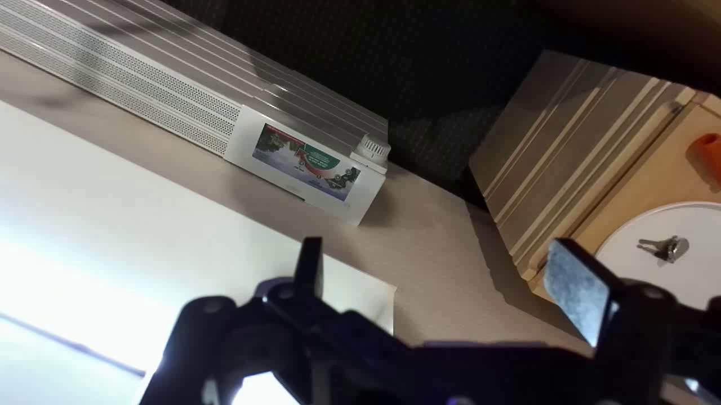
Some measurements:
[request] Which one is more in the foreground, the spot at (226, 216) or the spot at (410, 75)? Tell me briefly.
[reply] The spot at (226, 216), it seems.
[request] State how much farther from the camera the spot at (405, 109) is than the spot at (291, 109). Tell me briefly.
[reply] Roughly 51.2 cm farther from the camera.
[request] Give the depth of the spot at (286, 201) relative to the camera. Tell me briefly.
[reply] The depth is 81.3 cm.
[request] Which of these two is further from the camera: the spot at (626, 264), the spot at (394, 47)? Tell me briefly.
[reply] the spot at (394, 47)
